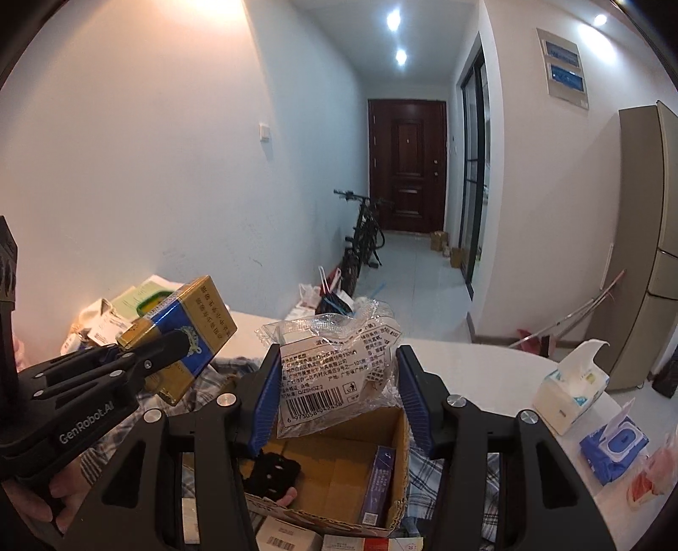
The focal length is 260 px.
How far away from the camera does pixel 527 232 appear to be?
1.18 meters

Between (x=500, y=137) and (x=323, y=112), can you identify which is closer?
(x=500, y=137)

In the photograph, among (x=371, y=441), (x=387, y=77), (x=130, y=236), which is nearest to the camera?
(x=371, y=441)

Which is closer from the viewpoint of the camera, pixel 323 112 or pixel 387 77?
pixel 323 112

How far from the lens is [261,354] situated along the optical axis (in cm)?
47.0

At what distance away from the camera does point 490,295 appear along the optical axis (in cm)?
140.5

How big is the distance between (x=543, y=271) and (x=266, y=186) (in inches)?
66.65

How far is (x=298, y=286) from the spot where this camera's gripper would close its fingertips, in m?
1.70

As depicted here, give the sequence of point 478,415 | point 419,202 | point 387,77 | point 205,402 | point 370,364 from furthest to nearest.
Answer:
point 419,202, point 387,77, point 205,402, point 370,364, point 478,415

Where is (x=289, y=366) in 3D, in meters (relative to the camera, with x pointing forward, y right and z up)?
(0.105, -0.020, -0.035)

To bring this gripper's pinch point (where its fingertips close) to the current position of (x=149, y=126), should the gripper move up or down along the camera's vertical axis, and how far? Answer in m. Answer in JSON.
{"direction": "up", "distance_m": 0.533}

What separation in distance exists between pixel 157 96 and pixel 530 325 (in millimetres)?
2239

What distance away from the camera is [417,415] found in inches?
2.96

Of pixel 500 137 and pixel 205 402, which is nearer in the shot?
pixel 205 402

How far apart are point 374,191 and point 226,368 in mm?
3953

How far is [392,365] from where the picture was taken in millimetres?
113

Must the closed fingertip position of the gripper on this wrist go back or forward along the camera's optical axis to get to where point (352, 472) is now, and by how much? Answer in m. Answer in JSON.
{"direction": "forward", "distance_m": 0.116}

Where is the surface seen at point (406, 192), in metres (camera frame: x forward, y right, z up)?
(3.778, 1.064, 1.403)

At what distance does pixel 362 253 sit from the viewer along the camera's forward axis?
7.555 feet

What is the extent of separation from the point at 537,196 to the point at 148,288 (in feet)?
5.91

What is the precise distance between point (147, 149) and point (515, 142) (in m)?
1.65

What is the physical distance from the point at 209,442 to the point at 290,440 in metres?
0.29

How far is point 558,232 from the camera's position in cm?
110.0

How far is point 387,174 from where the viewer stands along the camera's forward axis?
3750 mm

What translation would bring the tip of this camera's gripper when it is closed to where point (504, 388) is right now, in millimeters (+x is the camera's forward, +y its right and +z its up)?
(224, 284, -144)

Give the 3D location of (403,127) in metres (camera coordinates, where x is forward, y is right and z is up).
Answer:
(3.354, 0.988, 2.358)

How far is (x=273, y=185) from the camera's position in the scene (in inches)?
53.45
